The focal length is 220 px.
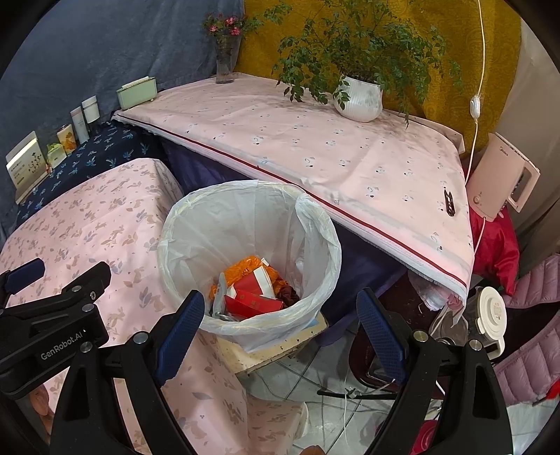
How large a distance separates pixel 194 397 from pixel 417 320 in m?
0.59

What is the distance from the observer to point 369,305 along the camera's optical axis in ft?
0.31

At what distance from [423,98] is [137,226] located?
0.65m

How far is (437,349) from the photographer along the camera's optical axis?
0.06m

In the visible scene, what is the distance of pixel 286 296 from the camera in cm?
38.7

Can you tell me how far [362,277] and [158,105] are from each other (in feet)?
3.29

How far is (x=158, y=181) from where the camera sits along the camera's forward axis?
16.01 inches

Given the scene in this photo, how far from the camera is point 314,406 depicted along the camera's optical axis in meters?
0.69

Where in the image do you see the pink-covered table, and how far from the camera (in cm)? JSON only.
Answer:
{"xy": [315, 147], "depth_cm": 42.4}

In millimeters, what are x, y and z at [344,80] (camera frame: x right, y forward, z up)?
(181, 486, 443)

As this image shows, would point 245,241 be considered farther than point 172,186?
No

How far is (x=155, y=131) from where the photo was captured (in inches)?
20.10

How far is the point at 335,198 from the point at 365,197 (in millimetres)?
53

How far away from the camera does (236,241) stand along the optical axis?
0.44 metres

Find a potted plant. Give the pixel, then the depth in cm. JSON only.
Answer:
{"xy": [359, 96], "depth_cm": 50.4}

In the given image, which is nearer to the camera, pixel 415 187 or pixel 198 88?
pixel 415 187

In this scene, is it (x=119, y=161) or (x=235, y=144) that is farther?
(x=119, y=161)

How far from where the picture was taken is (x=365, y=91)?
0.49 meters

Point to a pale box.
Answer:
(280, 345)

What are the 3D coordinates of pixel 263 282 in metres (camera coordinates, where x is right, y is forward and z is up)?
(-0.035, 0.403, -0.090)

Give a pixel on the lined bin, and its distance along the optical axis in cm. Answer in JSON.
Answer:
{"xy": [317, 224], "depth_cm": 31.7}
